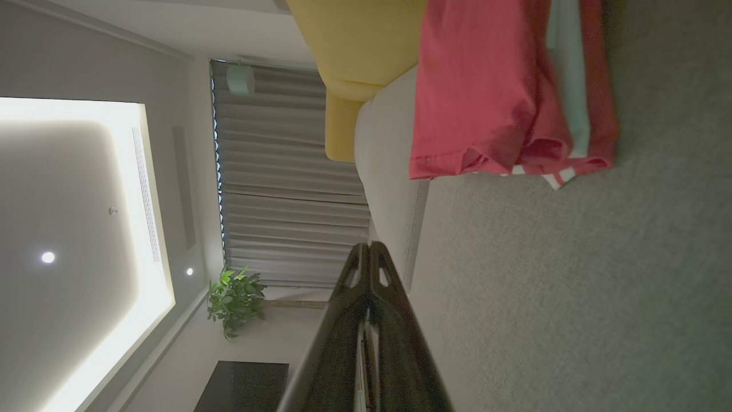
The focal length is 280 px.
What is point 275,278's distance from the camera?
166.17 inches

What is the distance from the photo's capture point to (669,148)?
0.331 ft

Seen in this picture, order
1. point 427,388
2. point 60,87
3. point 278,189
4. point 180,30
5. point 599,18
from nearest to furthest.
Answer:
point 427,388
point 599,18
point 60,87
point 180,30
point 278,189

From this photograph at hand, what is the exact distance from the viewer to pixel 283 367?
109.61 inches

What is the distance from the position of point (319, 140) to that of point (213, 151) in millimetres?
1276

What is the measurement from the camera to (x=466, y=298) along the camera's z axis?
23.8 centimetres

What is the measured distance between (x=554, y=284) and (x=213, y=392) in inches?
123.04

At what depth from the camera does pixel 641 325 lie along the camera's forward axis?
0.11 metres

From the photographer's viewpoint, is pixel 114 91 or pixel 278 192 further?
pixel 278 192

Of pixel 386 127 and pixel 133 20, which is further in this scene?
pixel 133 20

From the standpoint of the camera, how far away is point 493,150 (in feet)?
0.40

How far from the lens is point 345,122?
2.73 metres

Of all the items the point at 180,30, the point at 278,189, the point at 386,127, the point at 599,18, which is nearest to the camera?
the point at 599,18

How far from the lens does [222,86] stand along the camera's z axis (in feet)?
10.71

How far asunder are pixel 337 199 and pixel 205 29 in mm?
2321

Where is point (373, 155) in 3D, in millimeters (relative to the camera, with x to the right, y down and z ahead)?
(25, -280, 1075)

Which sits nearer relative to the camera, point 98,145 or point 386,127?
point 386,127

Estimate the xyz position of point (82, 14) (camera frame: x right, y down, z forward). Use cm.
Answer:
(-180.5, -135.8, 164.3)

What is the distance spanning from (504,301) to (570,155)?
0.10 meters

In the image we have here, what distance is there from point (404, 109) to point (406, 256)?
1.118ft

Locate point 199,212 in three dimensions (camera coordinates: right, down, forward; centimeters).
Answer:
(-214.7, -20.7, 358.4)

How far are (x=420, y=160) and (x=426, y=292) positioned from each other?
0.617ft

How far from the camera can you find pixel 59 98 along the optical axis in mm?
1623
